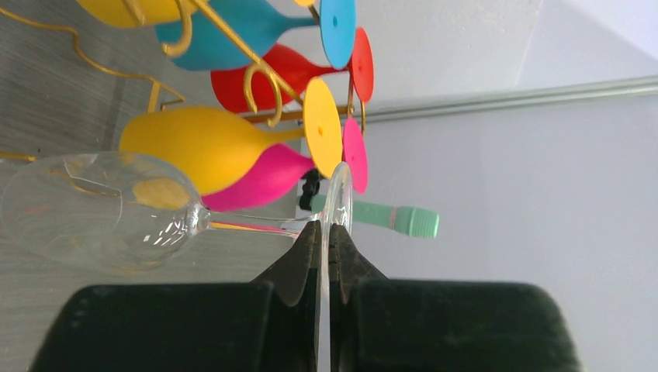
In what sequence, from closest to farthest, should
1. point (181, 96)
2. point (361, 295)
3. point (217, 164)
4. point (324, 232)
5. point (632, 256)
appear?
point (361, 295)
point (324, 232)
point (217, 164)
point (181, 96)
point (632, 256)

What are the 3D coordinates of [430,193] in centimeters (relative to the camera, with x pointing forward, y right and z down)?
(87.4, 26.4, 1.7)

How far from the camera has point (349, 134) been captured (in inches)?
12.70

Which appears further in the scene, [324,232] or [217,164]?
[217,164]

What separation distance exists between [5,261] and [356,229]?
0.706m

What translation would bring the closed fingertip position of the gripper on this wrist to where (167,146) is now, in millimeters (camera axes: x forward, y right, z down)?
(112, -124, -50)

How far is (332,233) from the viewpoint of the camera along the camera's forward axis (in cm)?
12.5

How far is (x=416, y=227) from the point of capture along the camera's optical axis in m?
0.494

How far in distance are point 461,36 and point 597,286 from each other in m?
0.598

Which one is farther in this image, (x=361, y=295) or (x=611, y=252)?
(x=611, y=252)

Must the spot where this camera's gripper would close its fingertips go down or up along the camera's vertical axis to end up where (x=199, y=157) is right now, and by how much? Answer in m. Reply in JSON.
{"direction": "up", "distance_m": 0.041}

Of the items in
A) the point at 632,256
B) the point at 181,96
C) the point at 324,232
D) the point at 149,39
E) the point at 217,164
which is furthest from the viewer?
the point at 632,256

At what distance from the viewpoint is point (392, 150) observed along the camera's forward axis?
3.079 ft

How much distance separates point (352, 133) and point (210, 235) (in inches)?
15.94

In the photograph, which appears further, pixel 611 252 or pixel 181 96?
pixel 611 252

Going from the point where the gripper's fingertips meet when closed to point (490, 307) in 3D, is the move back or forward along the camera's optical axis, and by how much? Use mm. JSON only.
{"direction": "back", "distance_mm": 117}

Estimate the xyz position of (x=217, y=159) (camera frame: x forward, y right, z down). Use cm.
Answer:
(26.5, -8.8, -2.2)

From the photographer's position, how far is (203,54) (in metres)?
0.310

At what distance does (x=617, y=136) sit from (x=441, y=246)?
471 millimetres

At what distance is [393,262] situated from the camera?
2.827ft

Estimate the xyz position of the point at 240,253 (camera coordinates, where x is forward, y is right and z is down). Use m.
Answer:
(0.707, -0.186, 0.140)

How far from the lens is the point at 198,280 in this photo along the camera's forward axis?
23.13 inches

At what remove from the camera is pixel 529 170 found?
31.78 inches

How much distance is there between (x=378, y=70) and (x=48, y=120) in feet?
2.013

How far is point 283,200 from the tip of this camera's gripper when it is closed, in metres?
0.751

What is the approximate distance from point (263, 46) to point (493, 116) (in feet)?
2.451

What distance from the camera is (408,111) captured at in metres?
0.928
